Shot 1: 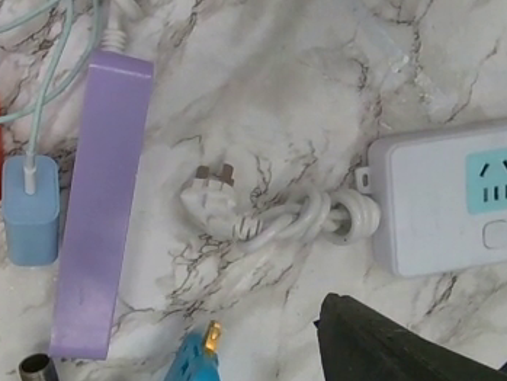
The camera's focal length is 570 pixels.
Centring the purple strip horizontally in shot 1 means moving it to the right.
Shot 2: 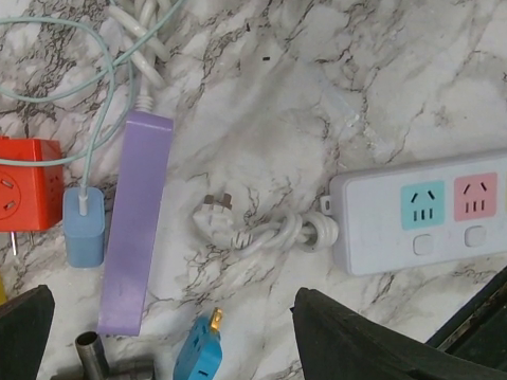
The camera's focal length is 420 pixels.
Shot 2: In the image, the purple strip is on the left.
